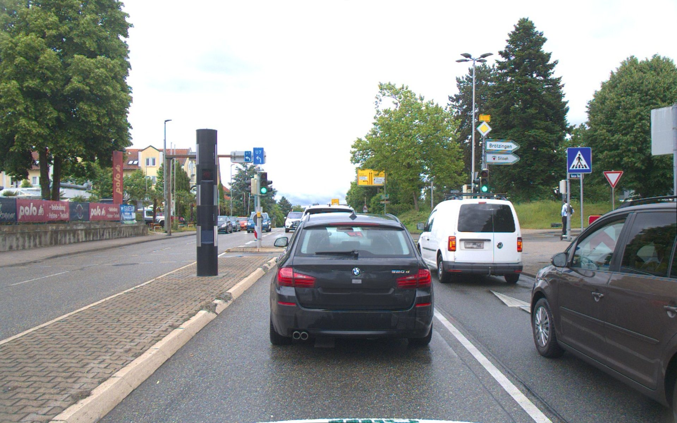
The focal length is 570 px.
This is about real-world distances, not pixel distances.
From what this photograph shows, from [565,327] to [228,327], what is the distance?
410cm

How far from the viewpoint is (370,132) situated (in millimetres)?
55478

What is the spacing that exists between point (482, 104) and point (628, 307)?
234 ft

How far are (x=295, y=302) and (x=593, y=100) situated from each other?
186ft

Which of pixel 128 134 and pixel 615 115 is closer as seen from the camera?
pixel 128 134

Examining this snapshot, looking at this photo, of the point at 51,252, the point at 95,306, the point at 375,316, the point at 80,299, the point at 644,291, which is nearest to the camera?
the point at 644,291

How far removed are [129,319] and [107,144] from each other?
1341 inches

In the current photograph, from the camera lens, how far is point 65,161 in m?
42.9

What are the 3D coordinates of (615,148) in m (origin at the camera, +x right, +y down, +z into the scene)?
(25.25, -5.29, 53.01)

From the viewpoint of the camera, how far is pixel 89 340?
19.7 feet

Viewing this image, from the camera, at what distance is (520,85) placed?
190 feet

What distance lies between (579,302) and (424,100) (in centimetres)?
5317

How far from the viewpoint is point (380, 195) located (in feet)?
218

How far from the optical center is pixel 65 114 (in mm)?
38728

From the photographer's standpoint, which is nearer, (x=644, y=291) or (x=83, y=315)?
(x=644, y=291)

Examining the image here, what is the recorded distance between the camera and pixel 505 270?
11.8 m

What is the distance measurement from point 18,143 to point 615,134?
4706 cm

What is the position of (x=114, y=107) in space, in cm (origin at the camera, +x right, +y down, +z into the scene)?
(-1495, -621, 3700)

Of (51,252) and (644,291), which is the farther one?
(51,252)

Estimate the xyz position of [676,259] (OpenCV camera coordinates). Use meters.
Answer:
(2.48, 0.36, 4.24)

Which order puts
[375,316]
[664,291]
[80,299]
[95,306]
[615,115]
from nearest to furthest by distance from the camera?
1. [664,291]
2. [375,316]
3. [95,306]
4. [80,299]
5. [615,115]

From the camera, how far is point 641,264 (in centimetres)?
463

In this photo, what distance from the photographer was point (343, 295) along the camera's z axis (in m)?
5.63
